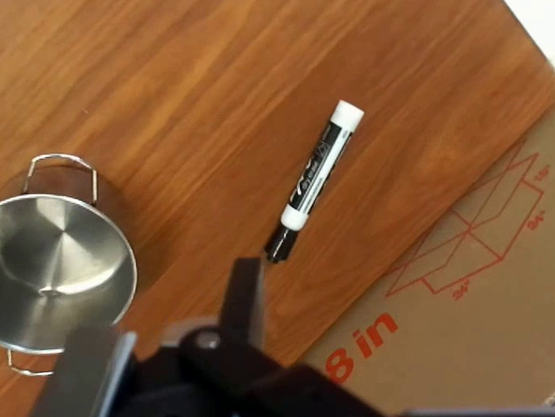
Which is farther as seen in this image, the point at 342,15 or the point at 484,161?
the point at 484,161

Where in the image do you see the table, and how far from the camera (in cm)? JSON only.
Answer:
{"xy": [169, 69], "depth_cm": 37.2}

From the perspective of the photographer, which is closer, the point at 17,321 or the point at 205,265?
the point at 17,321

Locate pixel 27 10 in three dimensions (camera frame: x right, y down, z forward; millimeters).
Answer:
(-141, -112, 349)

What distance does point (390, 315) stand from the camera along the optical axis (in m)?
0.419

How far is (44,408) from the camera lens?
0.098 meters

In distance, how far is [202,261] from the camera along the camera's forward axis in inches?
16.47

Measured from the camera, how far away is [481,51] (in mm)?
396

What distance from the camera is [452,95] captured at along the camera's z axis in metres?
0.404

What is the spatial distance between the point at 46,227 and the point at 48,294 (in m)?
0.045

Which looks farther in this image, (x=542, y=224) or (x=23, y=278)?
(x=23, y=278)

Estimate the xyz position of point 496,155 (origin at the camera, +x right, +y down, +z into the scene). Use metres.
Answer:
(0.161, -0.039, 0.425)

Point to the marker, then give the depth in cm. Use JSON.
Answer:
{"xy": [314, 174], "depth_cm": 40.0}

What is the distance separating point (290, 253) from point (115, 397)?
1.070 ft

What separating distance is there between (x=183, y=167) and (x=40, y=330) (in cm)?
13.0

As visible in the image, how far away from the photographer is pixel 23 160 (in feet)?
1.238

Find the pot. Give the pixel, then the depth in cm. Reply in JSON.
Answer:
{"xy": [40, 272], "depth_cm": 39.7}

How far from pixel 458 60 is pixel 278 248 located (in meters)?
0.179

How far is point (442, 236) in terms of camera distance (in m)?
0.430

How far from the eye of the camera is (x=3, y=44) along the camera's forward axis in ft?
1.161
